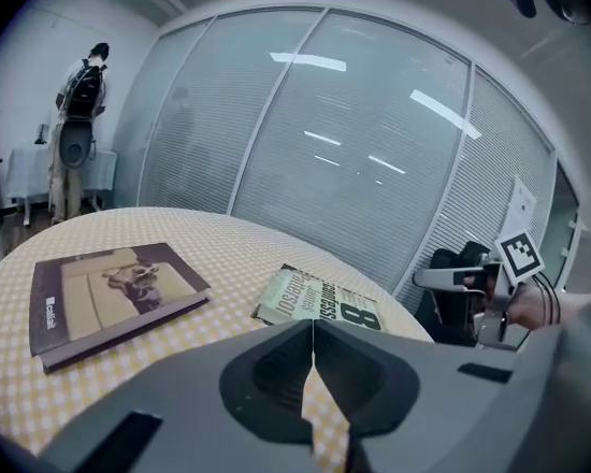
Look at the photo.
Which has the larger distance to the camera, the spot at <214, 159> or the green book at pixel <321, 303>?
The spot at <214, 159>.

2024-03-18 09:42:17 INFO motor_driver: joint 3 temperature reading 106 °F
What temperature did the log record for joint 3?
The log recorded 106 °F for joint 3.

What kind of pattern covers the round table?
The table is covered with a yellow and white checked cloth.

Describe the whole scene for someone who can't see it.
Two books lie on a round table with a checked cloth, with dark gripper fingers in the foreground. Behind the table is a wall of glass panels with blinds, and a person wearing a backpack stands at the far left. On the right, a hand holds another device with a black and white square marker on it.

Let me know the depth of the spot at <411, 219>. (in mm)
Around 727 mm.

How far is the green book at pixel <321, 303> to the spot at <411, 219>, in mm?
Around 736 mm.

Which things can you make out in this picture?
I can see two books, a round table with a cloth, gripper fingers, a person with a backpack, glass panels with blinds, and a device with a square marker.

